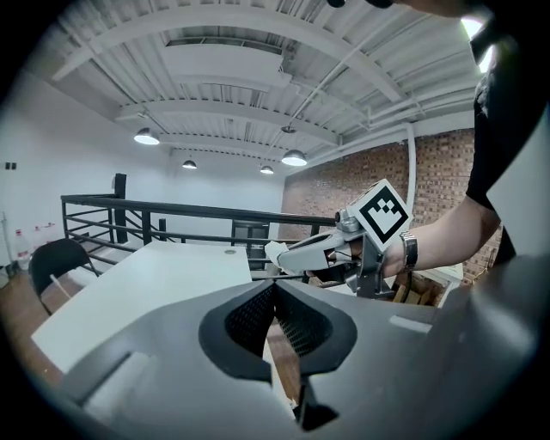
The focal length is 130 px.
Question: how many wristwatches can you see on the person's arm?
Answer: One watch

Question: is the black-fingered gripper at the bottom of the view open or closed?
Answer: Closed, tips together

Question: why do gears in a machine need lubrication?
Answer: Lubrication reduces friction and wear between the gear teeth.

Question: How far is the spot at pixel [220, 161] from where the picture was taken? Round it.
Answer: 17 feet.

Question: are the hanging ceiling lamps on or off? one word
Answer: On

